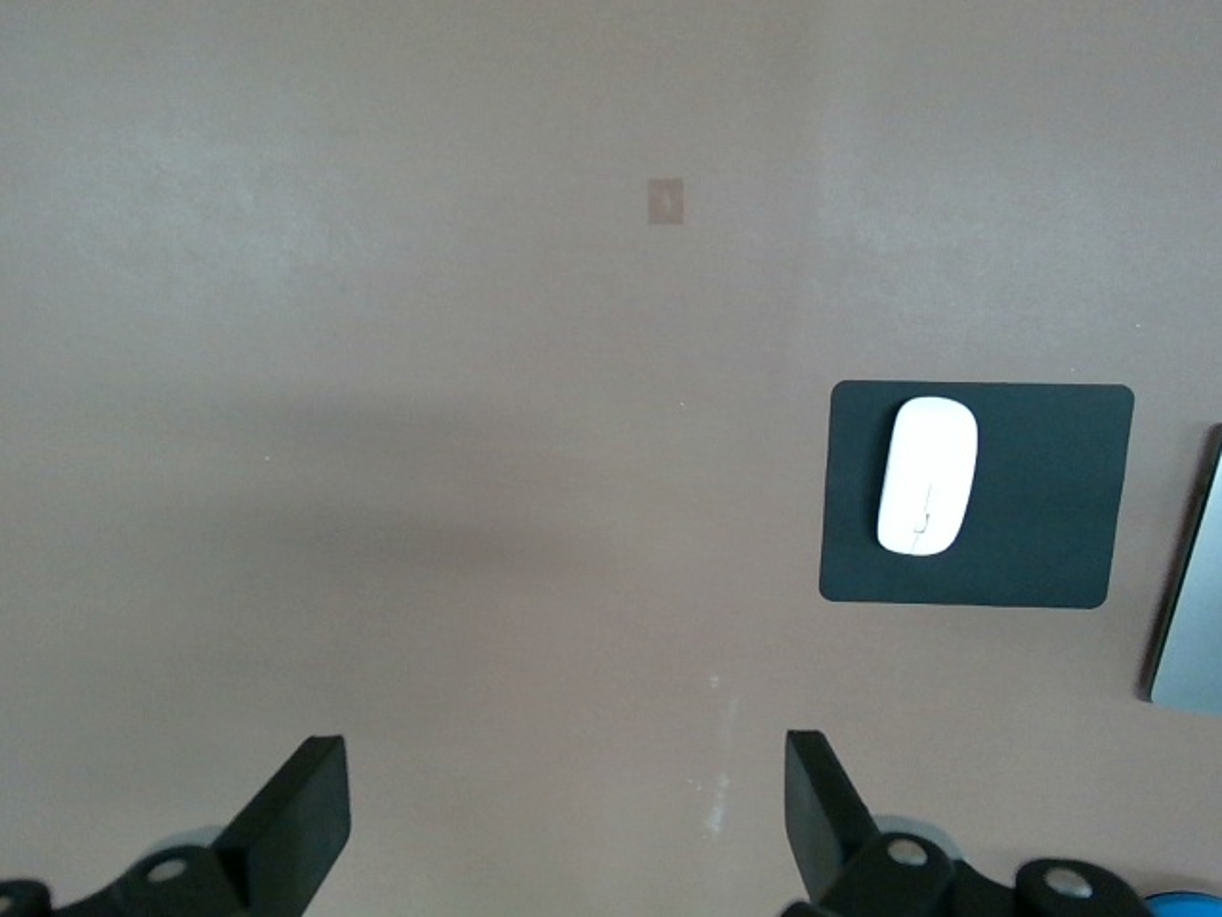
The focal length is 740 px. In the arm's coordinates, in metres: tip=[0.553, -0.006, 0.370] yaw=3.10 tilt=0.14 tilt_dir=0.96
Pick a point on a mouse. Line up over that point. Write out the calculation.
Mouse: pixel (930, 457)
Where the gripper would land: (641, 447)
Gap right in the picture ≈ 0.198 m
Gap up in the picture ≈ -0.005 m
Picture right, in the arm's axes = (cos(yaw), sin(yaw)) = (cos(3.10), sin(3.10)) = (-0.999, 0.042)
Picture up, in the arm's axes = (-sin(yaw), cos(yaw)) = (-0.042, -0.999)
Move = gap right * picture right + gap up * picture up = 0.198 * (-0.999, 0.042) + (-0.005) * (-0.042, -0.999) = (-0.198, 0.013) m
Target = tip + move = (0.553, -0.006) + (-0.198, 0.013) = (0.355, 0.007) m
Distance to move = sqrt((-0.198)^2 + 0.013^2) = 0.198 m
Lined up before the move (within 0.02 m)? 0.198 >= 0.02, so no
